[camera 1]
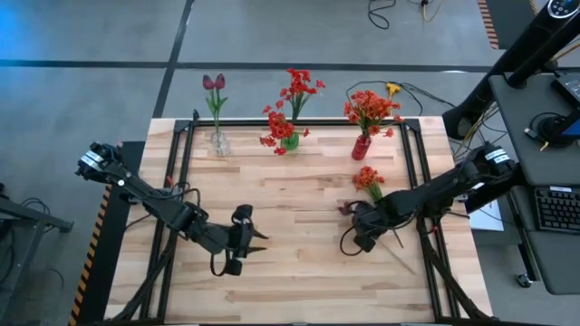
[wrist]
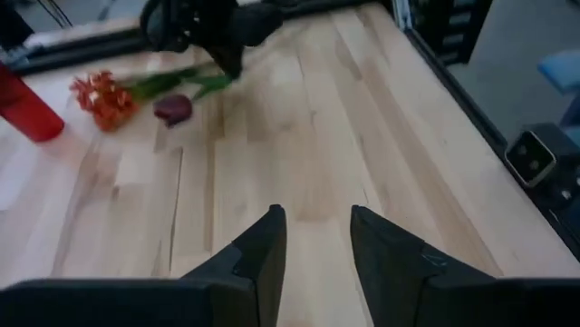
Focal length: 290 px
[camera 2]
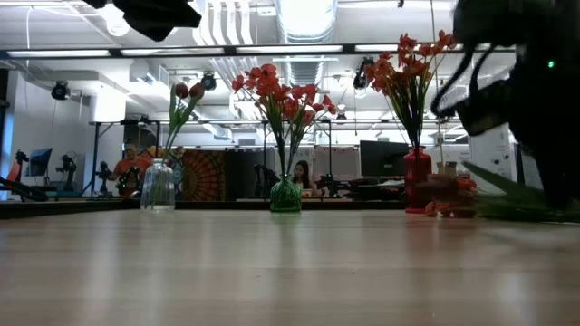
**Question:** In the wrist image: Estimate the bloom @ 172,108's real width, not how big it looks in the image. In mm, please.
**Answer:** 53 mm.

